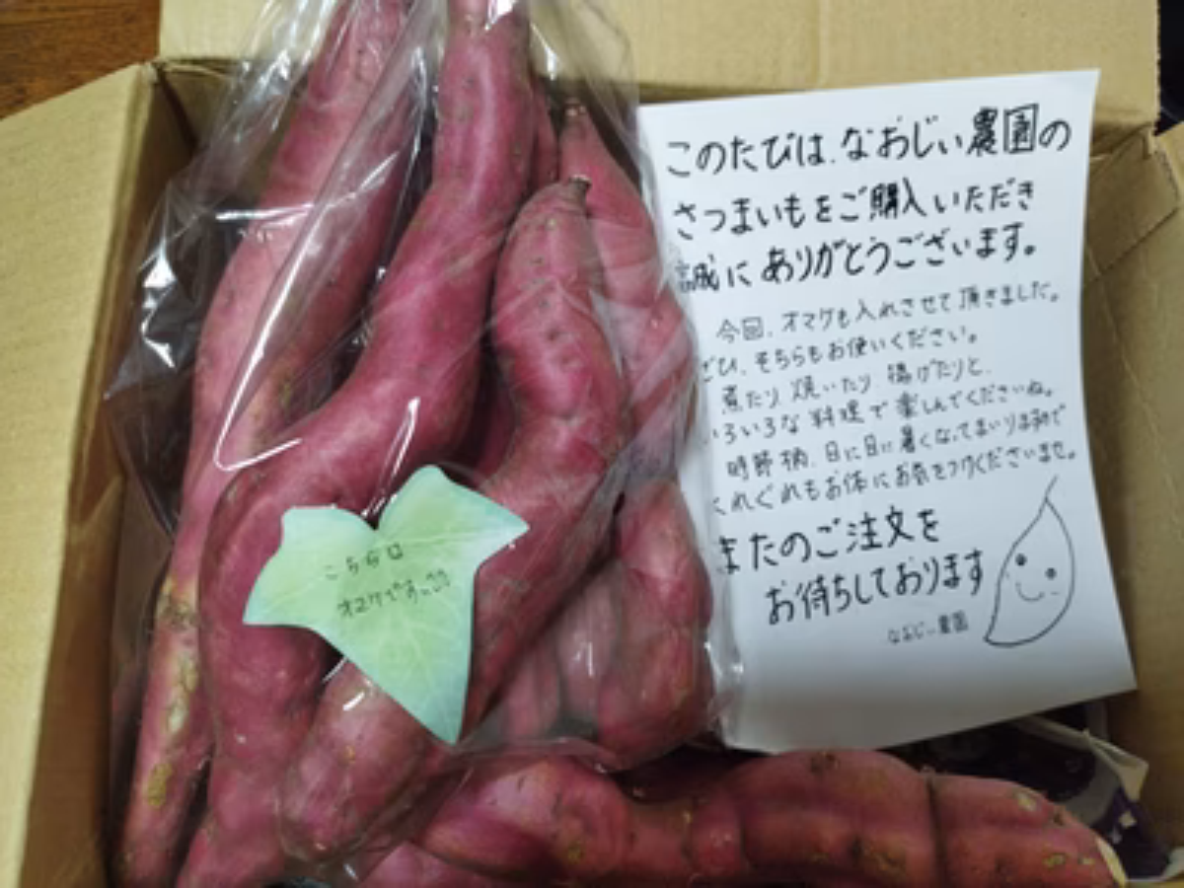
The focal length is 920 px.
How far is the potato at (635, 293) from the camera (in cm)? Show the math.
Endpoints: (581, 106), (671, 472)
Real size ≈ 13.9 cm
Size in pixels = √((671 - 581)² + (472 - 106)²) = 377 px
Distance from the camera = focal length × real size / size in pixels = 920 × 13.9 / 377 = 33.9 cm
